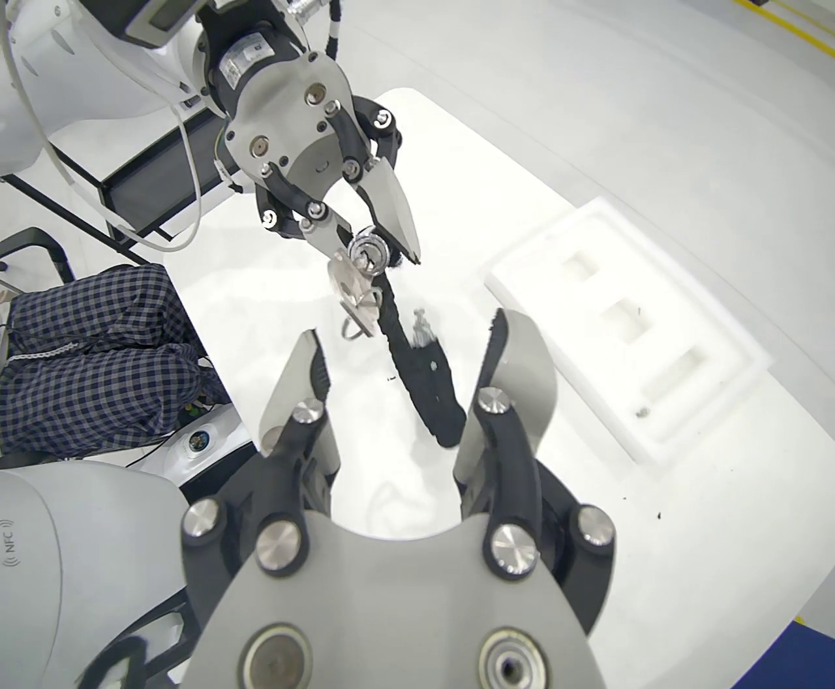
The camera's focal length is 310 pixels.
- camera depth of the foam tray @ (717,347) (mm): 349
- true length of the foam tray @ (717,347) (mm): 310
